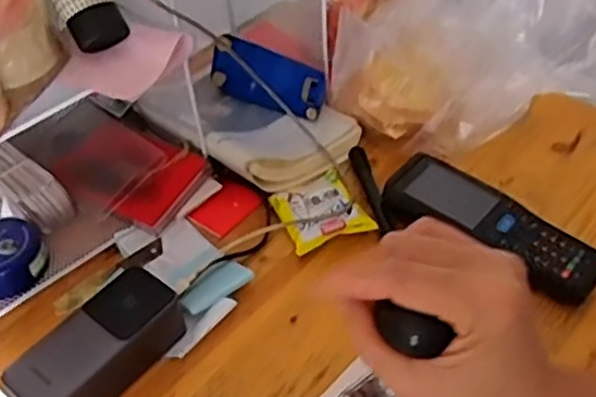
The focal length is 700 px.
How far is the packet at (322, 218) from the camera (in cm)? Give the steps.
Edge pixels: (295, 254), (373, 220)
Real span: about 7.5 cm
Span in the image = sqrt((373 - 295)^2 + (254 - 220)^2) = 85 px
Distance = focal length * real span / span in the image = 700 * 7.5 / 85 = 61.8 cm
